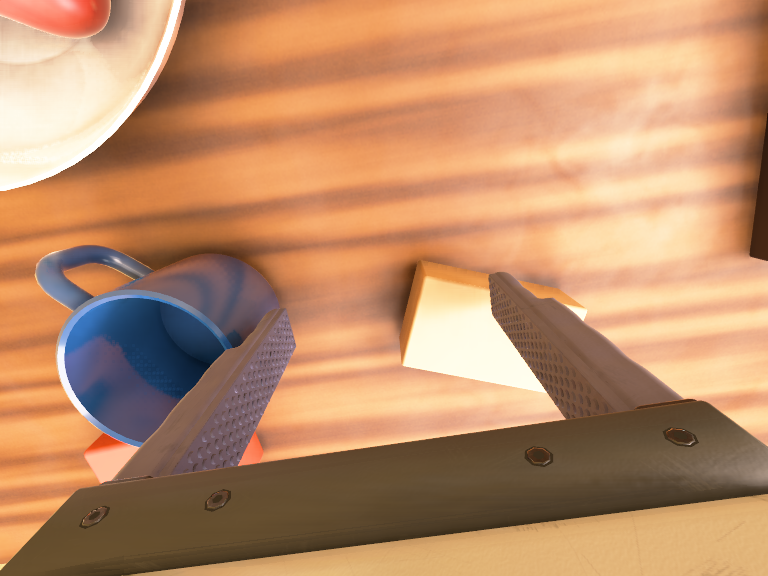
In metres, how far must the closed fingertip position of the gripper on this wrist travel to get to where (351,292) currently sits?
0.061

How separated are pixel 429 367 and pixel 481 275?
6.8 centimetres

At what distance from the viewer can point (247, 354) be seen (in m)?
0.157

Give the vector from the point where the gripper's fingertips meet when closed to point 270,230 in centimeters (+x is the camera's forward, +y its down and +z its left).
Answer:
(4.1, -5.0, 7.7)

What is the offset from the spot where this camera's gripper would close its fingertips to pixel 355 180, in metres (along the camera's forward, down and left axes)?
(0.031, -0.080, 0.021)

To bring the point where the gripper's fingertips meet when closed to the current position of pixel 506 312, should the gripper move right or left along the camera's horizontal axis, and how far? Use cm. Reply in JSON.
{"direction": "right", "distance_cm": 5.3}

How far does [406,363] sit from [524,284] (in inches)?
3.68

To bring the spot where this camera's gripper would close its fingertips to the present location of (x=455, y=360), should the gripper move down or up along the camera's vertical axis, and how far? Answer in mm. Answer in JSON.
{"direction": "down", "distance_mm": 32}

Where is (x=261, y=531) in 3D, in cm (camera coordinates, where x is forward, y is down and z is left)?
(6.2, 4.0, 2.0)

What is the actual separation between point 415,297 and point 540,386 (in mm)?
98

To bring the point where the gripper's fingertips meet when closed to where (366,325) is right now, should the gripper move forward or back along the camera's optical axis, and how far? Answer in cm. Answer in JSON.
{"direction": "forward", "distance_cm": 6.2}

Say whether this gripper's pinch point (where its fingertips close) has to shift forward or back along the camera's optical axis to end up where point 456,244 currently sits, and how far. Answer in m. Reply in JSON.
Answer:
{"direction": "forward", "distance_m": 0.044}

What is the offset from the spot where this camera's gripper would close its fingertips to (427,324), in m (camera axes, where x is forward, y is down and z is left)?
(0.018, 0.009, -0.023)

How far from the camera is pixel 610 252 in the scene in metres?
0.253

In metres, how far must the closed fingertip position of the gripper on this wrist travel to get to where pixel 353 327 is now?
0.069

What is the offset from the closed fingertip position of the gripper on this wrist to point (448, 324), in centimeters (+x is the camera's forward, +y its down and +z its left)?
(1.8, 0.9, -3.5)

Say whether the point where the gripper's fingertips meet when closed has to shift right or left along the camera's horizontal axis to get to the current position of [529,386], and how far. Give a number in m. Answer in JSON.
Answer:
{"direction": "right", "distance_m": 0.089}

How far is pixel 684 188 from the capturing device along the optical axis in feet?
0.788

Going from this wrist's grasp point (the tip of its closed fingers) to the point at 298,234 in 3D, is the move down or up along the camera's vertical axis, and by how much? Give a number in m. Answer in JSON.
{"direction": "up", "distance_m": 0.048}

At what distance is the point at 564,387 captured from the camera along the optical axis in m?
0.119
